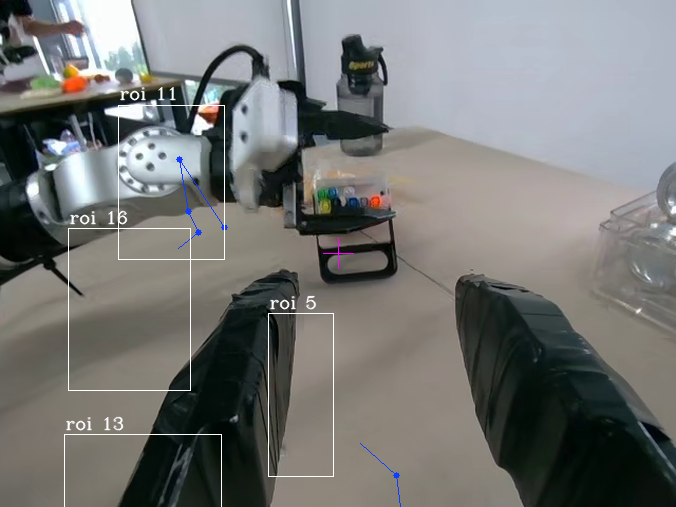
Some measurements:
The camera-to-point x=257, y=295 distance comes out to 8 centimeters.
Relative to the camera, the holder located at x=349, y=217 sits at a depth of 36 centimeters.
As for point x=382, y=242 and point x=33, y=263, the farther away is point x=382, y=242.
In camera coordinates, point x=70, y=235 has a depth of 30 centimeters.
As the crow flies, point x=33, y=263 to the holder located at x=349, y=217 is 26 centimeters.
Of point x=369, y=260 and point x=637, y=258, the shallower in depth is point x=637, y=258.
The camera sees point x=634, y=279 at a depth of 33 centimeters.
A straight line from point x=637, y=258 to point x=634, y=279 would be 2 centimeters long.
